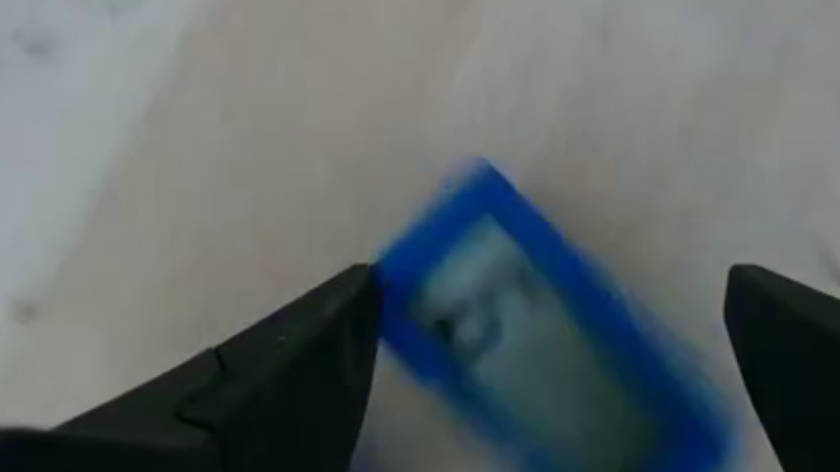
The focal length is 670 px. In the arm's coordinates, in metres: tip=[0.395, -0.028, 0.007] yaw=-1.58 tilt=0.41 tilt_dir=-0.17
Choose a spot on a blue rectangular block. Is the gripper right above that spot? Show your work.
Blue rectangular block: at (543, 339)
Spot straight below the gripper: (539, 279)
Error right in the picture ~ 0.001 m
Error up in the picture ~ -0.011 m
Picture right, in the arm's axes = (cos(yaw), sin(yaw)) = (cos(-1.58), sin(-1.58)) = (-0.009, -1.000)
Picture up, in the arm's axes = (-sin(yaw), cos(yaw)) = (1.000, -0.009)
Move = error right * picture right + error up * picture up = 0.001 * (-0.009, -1.000) + (-0.011) * (1.000, -0.009) = (-0.011, -0.001) m
Goal = tip + move = (0.395, -0.028) + (-0.011, -0.001) = (0.384, -0.029) m
Distance to move = sqrt((-0.011)**2 + (-0.001)**2) = 0.011 m
Lined up (within 0.02 m)? 0.011 < 0.02, so yes
